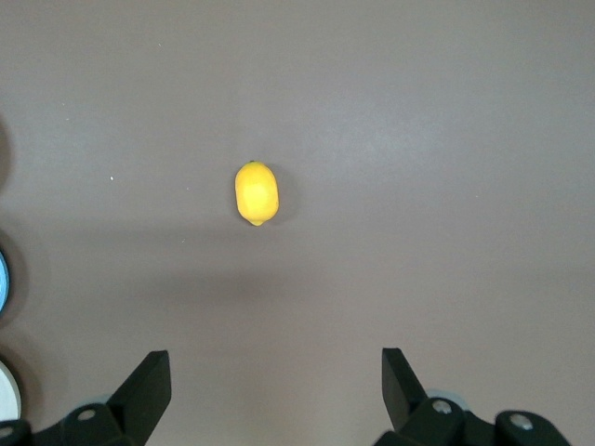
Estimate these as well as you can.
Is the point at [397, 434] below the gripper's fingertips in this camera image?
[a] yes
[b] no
a
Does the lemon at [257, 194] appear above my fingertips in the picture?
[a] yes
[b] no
a
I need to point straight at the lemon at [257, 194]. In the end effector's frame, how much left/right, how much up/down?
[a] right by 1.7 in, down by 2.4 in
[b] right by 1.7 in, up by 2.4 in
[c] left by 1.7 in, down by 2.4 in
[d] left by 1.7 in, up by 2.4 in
d
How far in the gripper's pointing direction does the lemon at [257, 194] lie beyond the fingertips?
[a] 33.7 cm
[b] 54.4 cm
a
